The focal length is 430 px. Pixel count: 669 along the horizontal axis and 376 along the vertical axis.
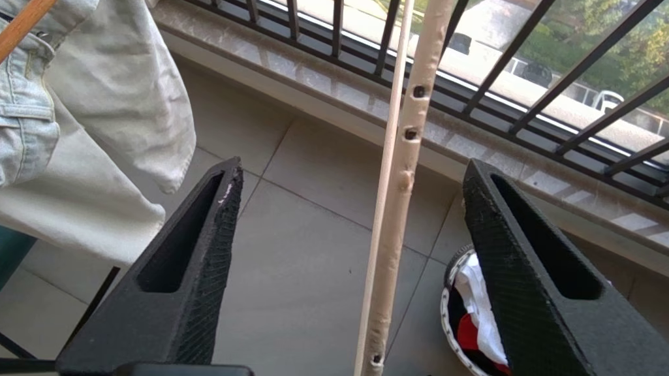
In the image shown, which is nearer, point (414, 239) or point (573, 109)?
point (573, 109)

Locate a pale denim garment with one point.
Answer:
(62, 109)

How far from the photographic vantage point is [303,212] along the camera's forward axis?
141.6cm

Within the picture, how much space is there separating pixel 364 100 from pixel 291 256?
54.8 centimetres

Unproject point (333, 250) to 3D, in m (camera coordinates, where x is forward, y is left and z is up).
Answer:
(1.388, 0.004, -0.201)

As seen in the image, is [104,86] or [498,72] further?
[498,72]

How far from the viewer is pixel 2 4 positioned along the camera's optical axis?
0.362 metres

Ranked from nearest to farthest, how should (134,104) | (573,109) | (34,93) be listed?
(34,93), (134,104), (573,109)

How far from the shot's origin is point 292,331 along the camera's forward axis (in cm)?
133.1

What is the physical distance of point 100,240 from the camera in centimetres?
66.5

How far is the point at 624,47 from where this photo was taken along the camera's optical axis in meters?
0.791

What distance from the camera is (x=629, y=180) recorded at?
1114 mm

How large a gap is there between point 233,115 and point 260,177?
247mm

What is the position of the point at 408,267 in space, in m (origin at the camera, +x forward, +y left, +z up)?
(1.380, -0.236, -0.256)

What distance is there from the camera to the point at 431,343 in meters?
1.329

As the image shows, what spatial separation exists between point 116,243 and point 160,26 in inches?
32.87

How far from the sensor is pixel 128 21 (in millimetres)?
567

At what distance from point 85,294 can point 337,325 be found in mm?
808
